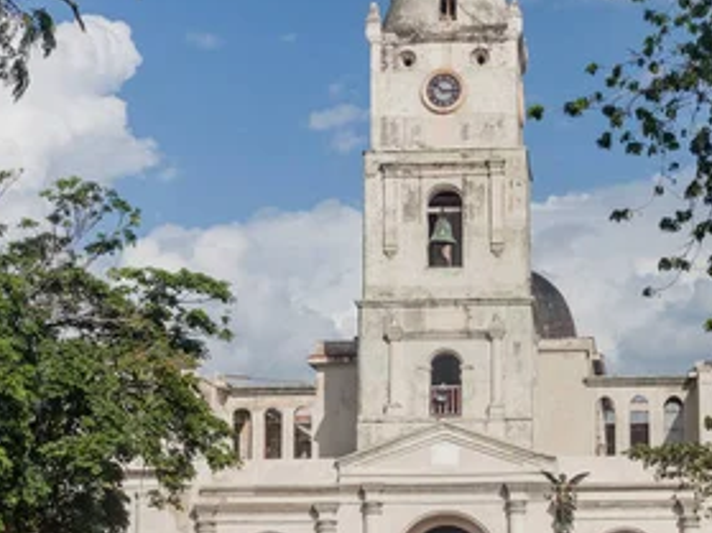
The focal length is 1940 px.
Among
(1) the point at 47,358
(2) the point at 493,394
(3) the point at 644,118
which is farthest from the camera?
(2) the point at 493,394

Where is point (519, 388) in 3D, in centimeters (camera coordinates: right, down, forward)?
(474, 356, 5602)

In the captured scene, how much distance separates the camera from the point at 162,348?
39557mm

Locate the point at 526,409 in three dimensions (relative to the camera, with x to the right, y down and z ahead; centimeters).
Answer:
(496, 415, 5596)

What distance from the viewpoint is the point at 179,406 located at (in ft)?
132

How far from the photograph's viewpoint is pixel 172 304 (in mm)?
41425

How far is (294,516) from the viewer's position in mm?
54771

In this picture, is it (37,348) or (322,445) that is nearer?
(37,348)

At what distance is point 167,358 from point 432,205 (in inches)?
745

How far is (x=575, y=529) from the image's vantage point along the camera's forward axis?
5363 centimetres

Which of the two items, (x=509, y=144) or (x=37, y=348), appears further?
(x=509, y=144)

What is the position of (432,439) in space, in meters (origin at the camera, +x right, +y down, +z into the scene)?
(2.15, 4.88, 54.28)

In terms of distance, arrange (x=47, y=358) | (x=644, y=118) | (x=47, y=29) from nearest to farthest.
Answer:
(x=47, y=29) → (x=644, y=118) → (x=47, y=358)

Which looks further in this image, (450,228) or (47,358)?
(450,228)

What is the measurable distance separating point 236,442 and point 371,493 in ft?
46.0

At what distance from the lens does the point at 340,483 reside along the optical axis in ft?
178

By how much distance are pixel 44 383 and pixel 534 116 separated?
16390 millimetres

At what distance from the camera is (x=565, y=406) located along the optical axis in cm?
6415

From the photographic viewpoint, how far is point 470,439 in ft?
177

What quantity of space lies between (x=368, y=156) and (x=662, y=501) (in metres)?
13.2

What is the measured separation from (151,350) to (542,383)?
1045 inches

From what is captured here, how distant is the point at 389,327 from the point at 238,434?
12.9 metres

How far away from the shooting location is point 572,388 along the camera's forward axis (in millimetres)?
64032
